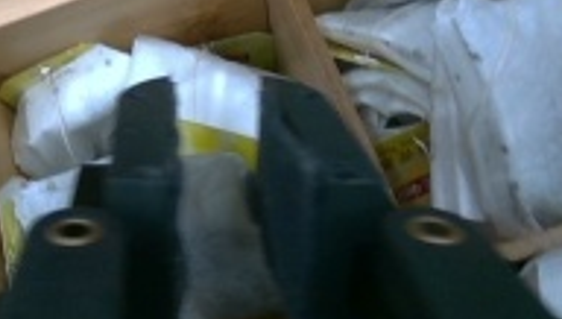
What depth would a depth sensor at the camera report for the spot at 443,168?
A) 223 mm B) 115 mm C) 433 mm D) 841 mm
B)
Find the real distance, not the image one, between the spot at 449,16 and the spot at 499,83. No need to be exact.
13 mm
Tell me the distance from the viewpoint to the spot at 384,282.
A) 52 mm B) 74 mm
B)
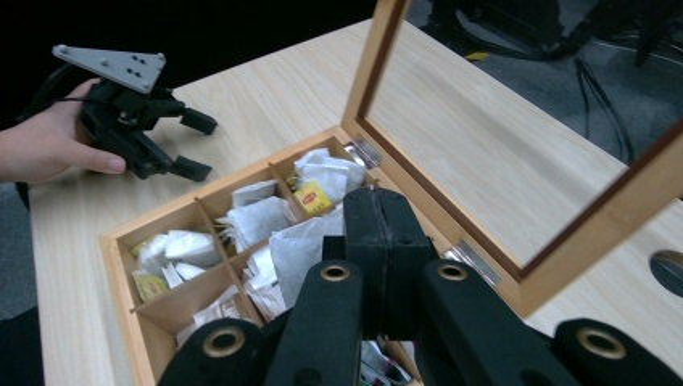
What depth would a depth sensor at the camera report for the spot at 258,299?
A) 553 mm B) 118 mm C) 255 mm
C)
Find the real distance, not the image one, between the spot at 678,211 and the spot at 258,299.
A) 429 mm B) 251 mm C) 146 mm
A)
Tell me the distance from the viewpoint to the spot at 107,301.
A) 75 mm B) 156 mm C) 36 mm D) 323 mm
D)
